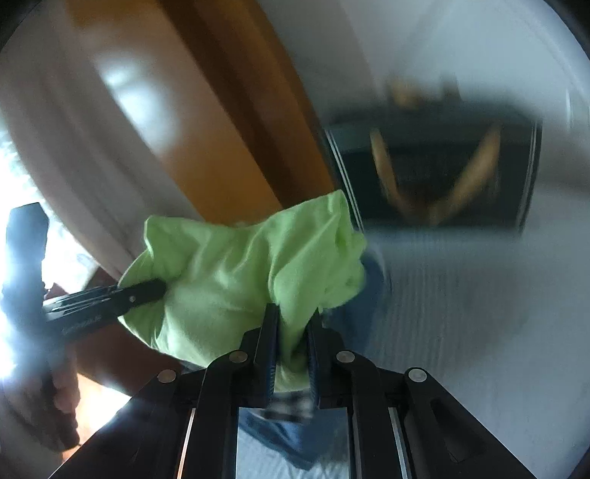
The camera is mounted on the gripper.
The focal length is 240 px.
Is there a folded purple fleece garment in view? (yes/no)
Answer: no
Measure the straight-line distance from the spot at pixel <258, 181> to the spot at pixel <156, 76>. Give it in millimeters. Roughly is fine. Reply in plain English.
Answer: Approximately 338 mm.
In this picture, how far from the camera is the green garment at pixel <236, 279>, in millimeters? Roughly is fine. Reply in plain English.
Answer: Its depth is about 144 mm.
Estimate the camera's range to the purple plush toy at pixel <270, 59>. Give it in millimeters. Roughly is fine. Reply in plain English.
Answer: No purple plush toy in view, so I can't say.
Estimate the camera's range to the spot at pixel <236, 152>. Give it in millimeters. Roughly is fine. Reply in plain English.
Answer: Close to 459 mm.
